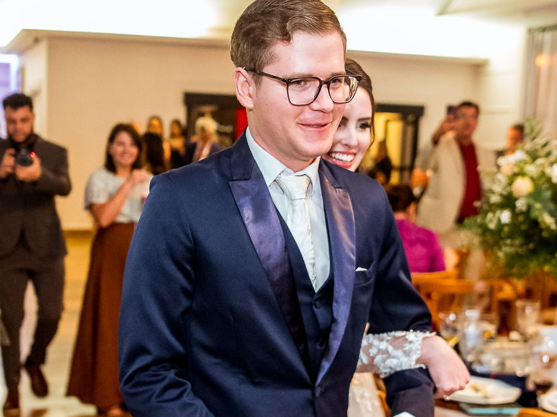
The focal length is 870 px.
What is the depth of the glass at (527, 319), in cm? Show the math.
Opposite edges: (528, 298), (528, 339)
True size ≈ 16.9 cm
Apparent size = 339 − 298 = 41 px
Distance from the camera = focal length × true size ÷ apparent size = 870 × 16.9 ÷ 41 = 358.6 cm
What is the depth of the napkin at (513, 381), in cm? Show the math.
Opposite edges: (492, 374), (534, 407)
True size ≈ 17.8 cm
Apparent size = √((534 − 492)² + (407 − 374)²) = 53 px
Distance from the camera = focal length × true size ÷ apparent size = 870 × 17.8 ÷ 53 = 292.2 cm
